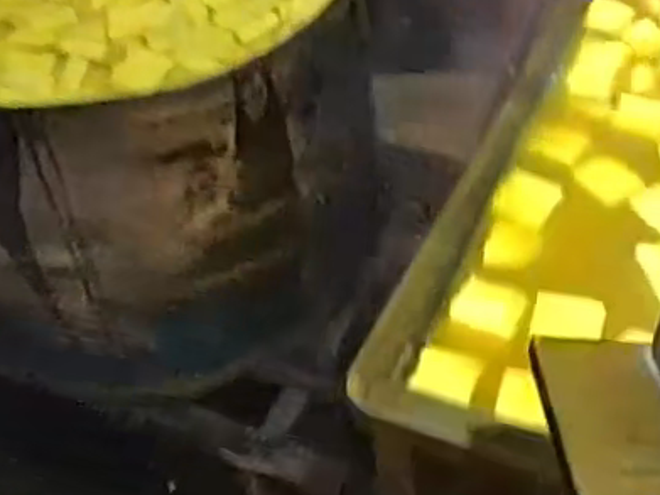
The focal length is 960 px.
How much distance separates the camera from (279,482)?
119.2 cm

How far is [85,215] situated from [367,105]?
341 mm

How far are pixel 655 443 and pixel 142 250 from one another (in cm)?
62.7

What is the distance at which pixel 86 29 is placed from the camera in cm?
98.0

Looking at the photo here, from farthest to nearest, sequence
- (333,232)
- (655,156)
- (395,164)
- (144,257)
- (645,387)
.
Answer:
(395,164) > (333,232) > (144,257) > (655,156) > (645,387)

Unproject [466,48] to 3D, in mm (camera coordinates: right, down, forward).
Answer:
(243, -355, 1687)

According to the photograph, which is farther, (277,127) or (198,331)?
(198,331)

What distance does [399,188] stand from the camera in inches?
57.64

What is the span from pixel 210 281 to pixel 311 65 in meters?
0.262

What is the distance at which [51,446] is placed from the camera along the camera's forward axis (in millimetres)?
1282

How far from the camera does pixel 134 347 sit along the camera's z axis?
1.084m

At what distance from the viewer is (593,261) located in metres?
0.822

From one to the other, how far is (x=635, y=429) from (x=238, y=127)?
1.794ft

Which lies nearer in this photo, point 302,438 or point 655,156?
point 655,156

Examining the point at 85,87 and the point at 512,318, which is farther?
the point at 85,87

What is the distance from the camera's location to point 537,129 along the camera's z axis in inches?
35.51

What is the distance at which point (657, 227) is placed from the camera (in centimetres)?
82.1

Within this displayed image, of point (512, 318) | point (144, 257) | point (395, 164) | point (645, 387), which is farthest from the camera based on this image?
point (395, 164)

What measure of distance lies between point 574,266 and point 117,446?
2.607ft

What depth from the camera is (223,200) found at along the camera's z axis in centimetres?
95.0

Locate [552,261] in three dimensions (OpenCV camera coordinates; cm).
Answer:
(19.3, 1.2, 82.6)

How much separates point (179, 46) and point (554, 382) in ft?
1.897

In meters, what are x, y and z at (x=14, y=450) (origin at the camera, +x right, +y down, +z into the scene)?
(-0.384, 0.246, 1.229)
